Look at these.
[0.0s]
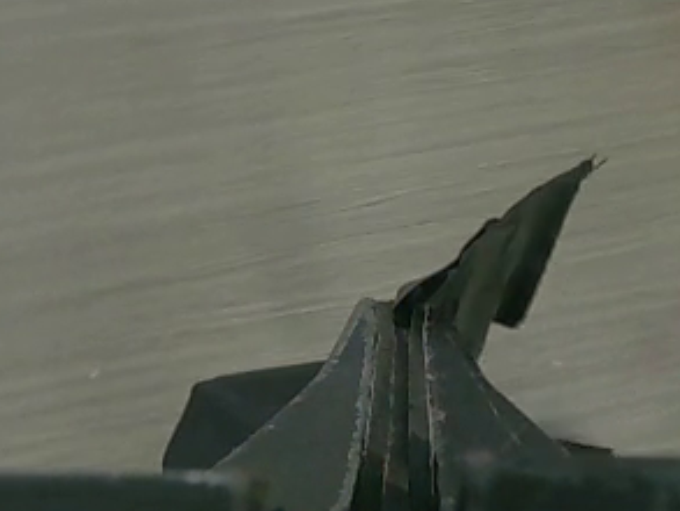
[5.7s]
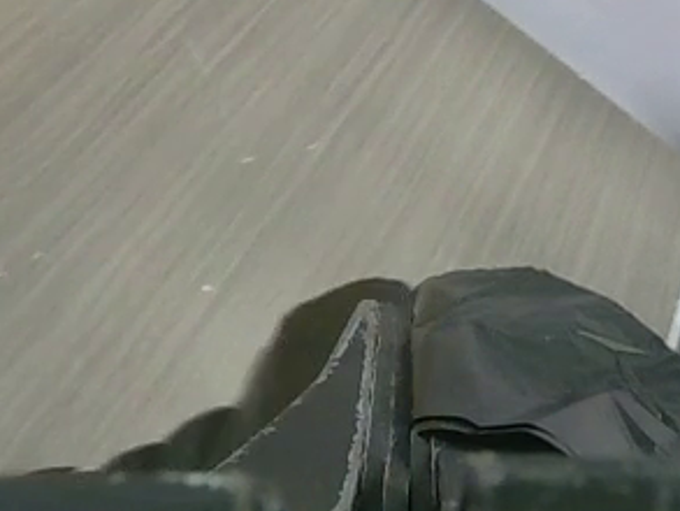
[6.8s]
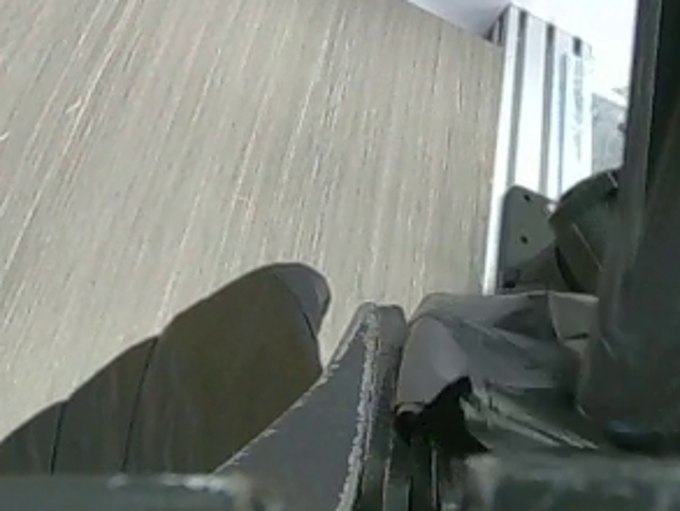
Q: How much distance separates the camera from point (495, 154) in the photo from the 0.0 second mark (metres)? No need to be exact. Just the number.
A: 0.51
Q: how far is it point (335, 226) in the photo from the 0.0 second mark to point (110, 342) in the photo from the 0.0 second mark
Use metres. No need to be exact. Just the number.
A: 0.13
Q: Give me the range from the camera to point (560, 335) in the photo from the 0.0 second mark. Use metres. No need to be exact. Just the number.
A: 0.49
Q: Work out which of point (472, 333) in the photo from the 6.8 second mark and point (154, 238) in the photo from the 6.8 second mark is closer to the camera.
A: point (472, 333) in the photo from the 6.8 second mark
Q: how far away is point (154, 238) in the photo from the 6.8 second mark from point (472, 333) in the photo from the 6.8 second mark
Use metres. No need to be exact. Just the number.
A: 0.44
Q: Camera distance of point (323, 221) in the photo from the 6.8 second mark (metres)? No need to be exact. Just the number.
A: 0.60
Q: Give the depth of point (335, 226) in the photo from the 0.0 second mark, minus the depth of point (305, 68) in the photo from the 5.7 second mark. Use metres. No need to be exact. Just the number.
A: -0.14
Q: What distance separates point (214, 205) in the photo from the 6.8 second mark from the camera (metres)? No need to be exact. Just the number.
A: 0.58
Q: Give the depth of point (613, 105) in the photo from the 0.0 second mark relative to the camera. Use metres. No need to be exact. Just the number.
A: 0.52
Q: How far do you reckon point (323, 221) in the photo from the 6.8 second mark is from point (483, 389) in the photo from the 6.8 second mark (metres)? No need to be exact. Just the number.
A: 0.50
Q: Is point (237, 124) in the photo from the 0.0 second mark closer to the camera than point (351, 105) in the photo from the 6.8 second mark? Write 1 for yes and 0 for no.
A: 1
